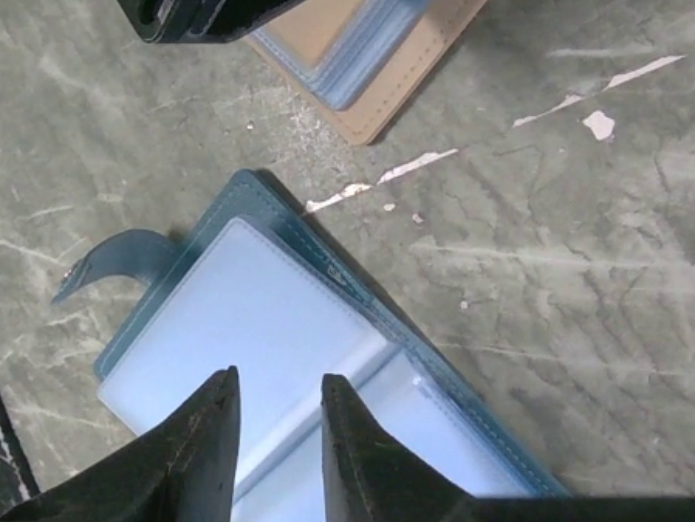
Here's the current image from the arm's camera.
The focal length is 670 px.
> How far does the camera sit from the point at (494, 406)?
Roughly 20.2 centimetres.
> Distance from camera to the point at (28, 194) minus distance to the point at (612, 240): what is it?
Roughly 7.0 centimetres.
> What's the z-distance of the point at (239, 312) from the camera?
Roughly 20.6 centimetres.
